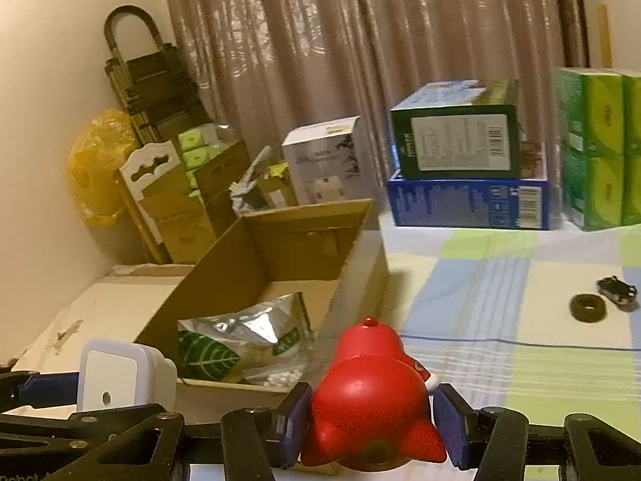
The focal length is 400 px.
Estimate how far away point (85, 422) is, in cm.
12.3
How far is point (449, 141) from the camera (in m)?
0.593
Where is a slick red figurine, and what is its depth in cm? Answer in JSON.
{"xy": [370, 410], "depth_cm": 11.7}
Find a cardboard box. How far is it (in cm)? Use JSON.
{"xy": [589, 94], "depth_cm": 47.3}
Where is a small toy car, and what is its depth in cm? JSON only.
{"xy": [619, 292], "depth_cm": 44.6}
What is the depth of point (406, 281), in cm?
59.0
